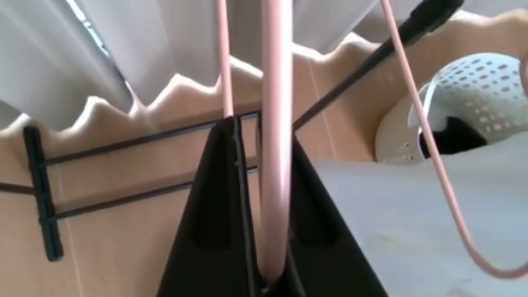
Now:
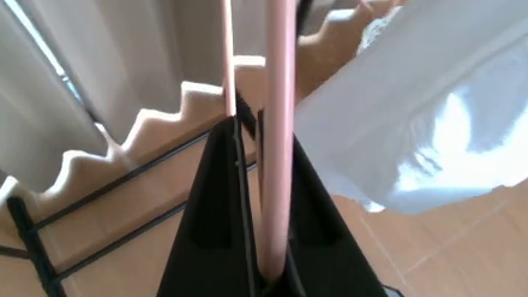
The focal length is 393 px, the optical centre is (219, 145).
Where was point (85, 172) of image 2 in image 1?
[105, 121]
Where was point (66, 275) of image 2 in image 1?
[63, 217]
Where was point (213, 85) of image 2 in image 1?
[255, 68]
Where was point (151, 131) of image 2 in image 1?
[182, 99]
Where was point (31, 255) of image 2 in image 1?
[35, 188]
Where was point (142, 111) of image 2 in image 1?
[176, 76]
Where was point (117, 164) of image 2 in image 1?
[138, 123]
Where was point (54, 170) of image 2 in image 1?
[73, 112]
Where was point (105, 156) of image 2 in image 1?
[127, 113]
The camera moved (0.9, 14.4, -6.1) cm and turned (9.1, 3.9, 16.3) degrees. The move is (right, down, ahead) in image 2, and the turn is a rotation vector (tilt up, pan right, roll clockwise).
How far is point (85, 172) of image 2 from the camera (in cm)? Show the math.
In image 1: (105, 121)
Lens distortion: small
With the camera's turn undone = (105, 121) rotated by (-9.1, -3.9, -16.3) degrees = (81, 221)
Disparity in y = 221 − 172 = 49 px
Pixels from centre = 221 − 145 = 76 px
Depth = (focal length × move down − pixels from centre × move ahead) / disparity = (393 × 14.4 − 76 × (-6.1)) / 49 = (5659.2 − (-463.6)) / 49 = 6122.8 / 49 = 125.0 cm
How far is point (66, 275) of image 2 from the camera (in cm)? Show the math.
In image 1: (63, 217)
Lens distortion: small
With the camera's turn undone = (63, 217) rotated by (-9.1, -3.9, -16.3) degrees = (60, 336)
Disparity in y = 336 − 275 = 61 px
Pixels from centre = 336 − 145 = 191 px
Depth = (focal length × move down − pixels from centre × move ahead) / disparity = (393 × 14.4 − 191 × (-6.1)) / 61 = (5659.2 − (-1165.1)) / 61 = 6824.3 / 61 = 111.9 cm
